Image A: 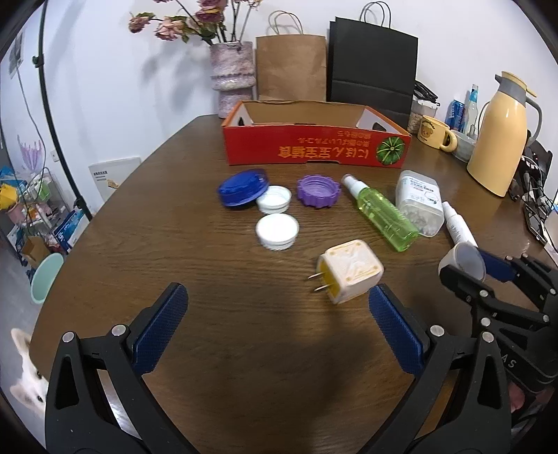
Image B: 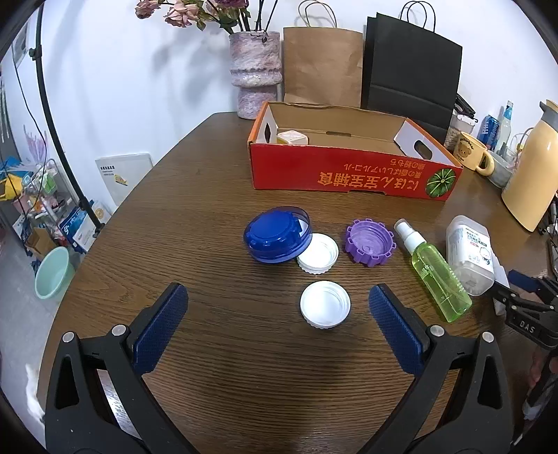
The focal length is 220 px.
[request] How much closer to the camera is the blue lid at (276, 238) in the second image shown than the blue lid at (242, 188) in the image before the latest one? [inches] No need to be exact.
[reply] 2 inches
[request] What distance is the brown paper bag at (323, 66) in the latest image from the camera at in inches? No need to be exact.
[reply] roughly 17 inches
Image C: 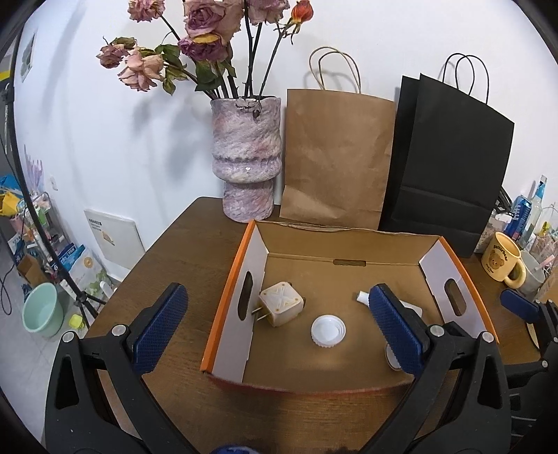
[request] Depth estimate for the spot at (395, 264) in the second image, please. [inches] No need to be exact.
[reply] roughly 8 inches
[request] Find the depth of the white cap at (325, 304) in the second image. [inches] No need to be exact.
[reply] roughly 6 inches
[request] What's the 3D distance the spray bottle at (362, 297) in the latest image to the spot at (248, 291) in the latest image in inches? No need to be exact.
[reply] roughly 6 inches
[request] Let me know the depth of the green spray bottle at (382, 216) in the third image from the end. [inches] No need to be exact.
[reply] roughly 9 inches
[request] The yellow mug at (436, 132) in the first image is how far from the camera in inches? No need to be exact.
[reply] roughly 18 inches
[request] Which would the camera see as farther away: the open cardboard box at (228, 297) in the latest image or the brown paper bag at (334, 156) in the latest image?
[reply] the brown paper bag
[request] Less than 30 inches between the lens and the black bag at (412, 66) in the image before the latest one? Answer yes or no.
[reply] yes
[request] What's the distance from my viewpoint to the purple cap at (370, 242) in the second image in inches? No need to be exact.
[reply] roughly 8 inches
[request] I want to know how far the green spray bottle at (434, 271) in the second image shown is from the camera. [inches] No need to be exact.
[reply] roughly 7 inches
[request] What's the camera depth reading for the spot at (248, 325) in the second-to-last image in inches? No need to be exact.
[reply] roughly 6 inches
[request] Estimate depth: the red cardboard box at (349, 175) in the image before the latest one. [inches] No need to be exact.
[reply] roughly 10 inches
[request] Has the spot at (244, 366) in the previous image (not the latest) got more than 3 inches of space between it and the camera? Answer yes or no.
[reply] yes
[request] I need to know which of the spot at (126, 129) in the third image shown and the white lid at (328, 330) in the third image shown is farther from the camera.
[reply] the spot at (126, 129) in the third image shown
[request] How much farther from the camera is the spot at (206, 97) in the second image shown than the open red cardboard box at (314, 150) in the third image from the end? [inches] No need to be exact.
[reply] 10 inches
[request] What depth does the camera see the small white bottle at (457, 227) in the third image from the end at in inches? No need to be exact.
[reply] roughly 8 inches
